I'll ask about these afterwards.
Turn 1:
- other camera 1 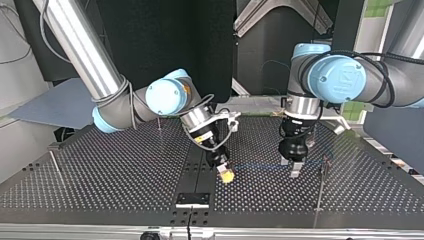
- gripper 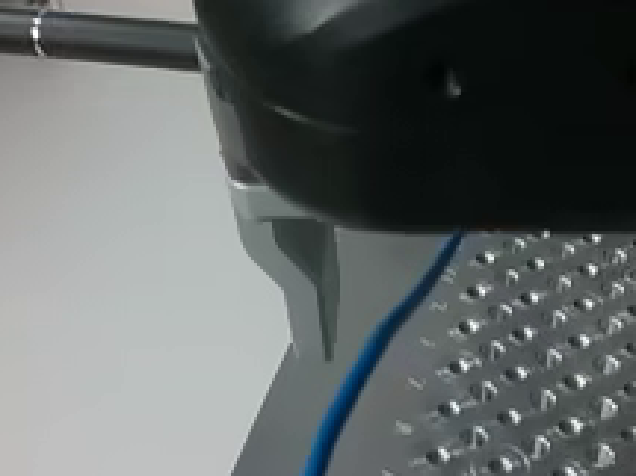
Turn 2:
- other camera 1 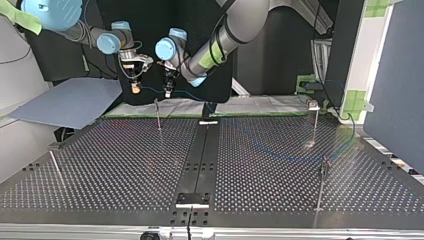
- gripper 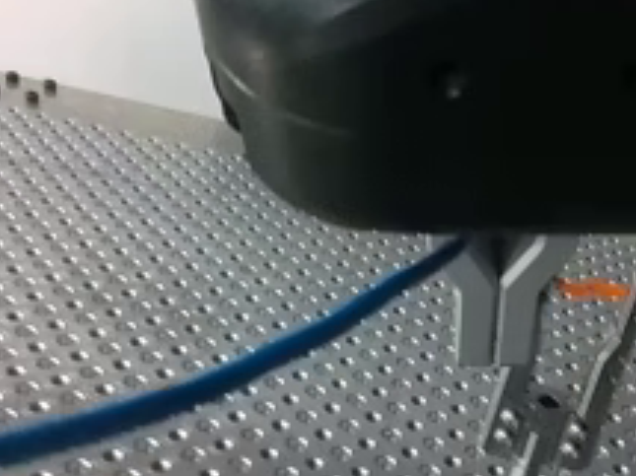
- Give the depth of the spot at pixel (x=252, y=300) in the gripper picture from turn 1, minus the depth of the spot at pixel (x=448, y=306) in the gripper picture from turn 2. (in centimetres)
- 82 centimeters
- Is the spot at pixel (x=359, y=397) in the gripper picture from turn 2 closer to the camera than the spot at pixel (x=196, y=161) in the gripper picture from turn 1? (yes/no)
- yes
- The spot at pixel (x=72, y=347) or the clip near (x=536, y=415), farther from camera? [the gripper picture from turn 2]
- the spot at pixel (x=72, y=347)
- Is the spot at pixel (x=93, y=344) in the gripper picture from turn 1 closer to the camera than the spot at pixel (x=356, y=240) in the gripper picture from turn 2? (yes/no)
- no
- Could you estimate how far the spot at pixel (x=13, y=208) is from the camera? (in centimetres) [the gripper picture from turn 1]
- 158 centimeters
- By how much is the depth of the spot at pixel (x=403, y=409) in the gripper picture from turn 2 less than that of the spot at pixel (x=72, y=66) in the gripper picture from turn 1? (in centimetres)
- 153 centimeters
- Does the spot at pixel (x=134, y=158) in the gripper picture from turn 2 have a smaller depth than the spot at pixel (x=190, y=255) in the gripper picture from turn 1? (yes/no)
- yes
